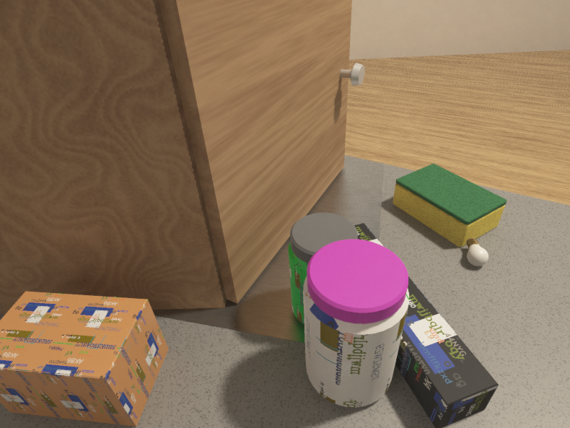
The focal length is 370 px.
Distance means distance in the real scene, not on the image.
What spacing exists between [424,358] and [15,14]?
1.195 feet

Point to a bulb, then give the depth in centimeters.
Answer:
(476, 252), 40.7 centimeters

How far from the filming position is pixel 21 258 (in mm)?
350

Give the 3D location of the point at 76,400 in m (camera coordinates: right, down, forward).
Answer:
(-0.159, 0.141, 0.283)

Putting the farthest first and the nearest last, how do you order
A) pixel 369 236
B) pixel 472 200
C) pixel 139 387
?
pixel 472 200 → pixel 369 236 → pixel 139 387

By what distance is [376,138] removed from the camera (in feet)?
6.578

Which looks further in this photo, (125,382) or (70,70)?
(125,382)

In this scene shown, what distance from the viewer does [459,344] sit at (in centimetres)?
29.8

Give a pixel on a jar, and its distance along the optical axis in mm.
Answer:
(353, 320), 235 mm

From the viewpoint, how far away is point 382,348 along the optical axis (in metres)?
0.252

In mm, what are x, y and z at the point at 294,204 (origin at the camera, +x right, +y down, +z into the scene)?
(11, -12, 459)

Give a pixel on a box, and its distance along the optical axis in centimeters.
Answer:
[79,356], 27.0 centimeters

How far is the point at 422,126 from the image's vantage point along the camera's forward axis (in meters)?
2.094

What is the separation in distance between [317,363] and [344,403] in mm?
44

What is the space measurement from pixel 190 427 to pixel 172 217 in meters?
0.170

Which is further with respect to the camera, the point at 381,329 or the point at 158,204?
the point at 158,204

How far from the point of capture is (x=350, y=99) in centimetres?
247.6

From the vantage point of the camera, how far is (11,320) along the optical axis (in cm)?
30.0

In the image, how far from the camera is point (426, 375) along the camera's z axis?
280 millimetres

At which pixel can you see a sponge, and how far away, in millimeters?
[448, 203], 446 millimeters

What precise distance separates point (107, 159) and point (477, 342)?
1.170 ft
